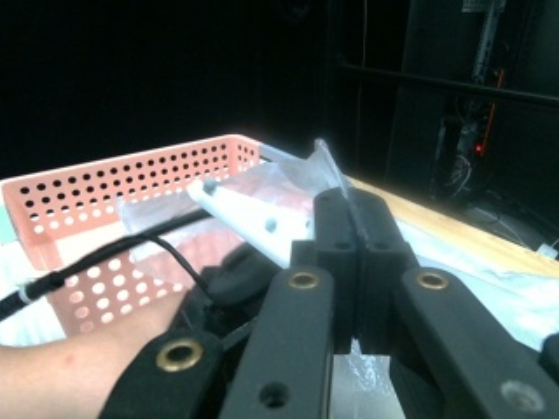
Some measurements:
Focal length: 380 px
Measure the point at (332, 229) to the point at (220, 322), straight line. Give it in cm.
9.6cm
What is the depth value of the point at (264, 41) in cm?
132.5cm
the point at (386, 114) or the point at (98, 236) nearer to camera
the point at (98, 236)
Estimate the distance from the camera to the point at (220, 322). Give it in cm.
16.7cm
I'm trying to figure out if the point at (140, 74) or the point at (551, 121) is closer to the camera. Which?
the point at (140, 74)
